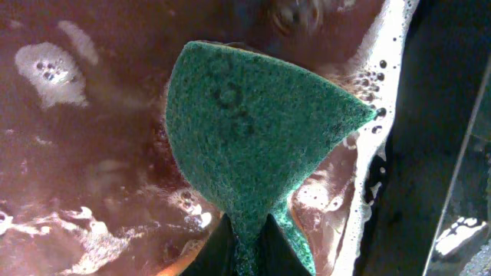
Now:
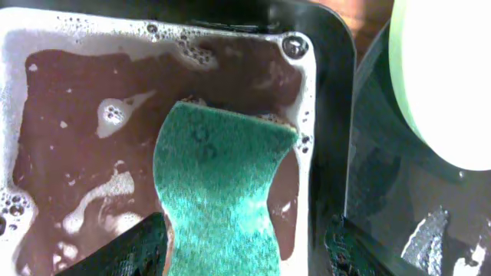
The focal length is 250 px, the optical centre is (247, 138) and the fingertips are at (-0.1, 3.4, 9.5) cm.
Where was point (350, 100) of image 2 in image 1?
[477, 52]
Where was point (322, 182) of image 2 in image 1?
[394, 176]
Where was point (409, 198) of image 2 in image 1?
out of view
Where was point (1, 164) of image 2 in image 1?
out of view
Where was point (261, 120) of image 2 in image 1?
[323, 77]
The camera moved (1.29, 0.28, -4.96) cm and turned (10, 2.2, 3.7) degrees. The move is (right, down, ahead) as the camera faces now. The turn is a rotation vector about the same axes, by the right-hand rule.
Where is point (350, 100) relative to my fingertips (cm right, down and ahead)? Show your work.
In image 1: (477, 52)
Lens distortion: small
Without the rotation = (477, 52) rotated by (-10, -2.2, -3.7) degrees = (446, 87)
Parallax in x = 446 − 350 = 96 px
Pixels from centre = 446 − 247 = 199 px
Depth = (focal length × move right − pixels from centre × move ahead) ÷ parallax = (250 × 1.29 − 199 × (-4.96)) ÷ 96 = (322.5 − (-987.04)) ÷ 96 = 1309.54 ÷ 96 = 13.6 cm
Right of the camera = (x − centre x) × depth ÷ focal length = (350 − 247) × 13.6 ÷ 250 = 5.6 cm
Down from the camera = (y − centre y) × depth ÷ focal length = (100 − 138) × 13.6 ÷ 250 = -2.1 cm
Offset = (right, down, depth) − fingertips = (5.6, -2.1, 13.6) − (-0.1, 3.4, 9.5) = (5.7, -5.5, 4.1) cm
If I closed now, would that point be between the fingertips? no
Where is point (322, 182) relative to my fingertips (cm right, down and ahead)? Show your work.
In image 1: (394, 176)
Lens distortion: small
Without the rotation = (394, 176) rotated by (-10, -2.2, -3.7) degrees = (390, 211)
Parallax in x = 390 − 322 = 68 px
Pixels from centre = 390 − 247 = 143 px
Depth = (focal length × move right − pixels from centre × move ahead) ÷ parallax = (250 × 1.29 − 143 × (-4.96)) ÷ 68 = (322.5 − (-709.28)) ÷ 68 = 1031.78 ÷ 68 = 15.2 cm
Right of the camera = (x − centre x) × depth ÷ focal length = (322 − 247) × 15.2 ÷ 250 = 4.6 cm
Down from the camera = (y − centre y) × depth ÷ focal length = (182 − 138) × 15.2 ÷ 250 = 2.7 cm
Offset = (right, down, depth) − fingertips = (4.6, 2.7, 15.2) − (-0.1, 3.4, 9.5) = (4.7, -0.7, 5.7) cm
If I closed now, would that point be between the fingertips? no
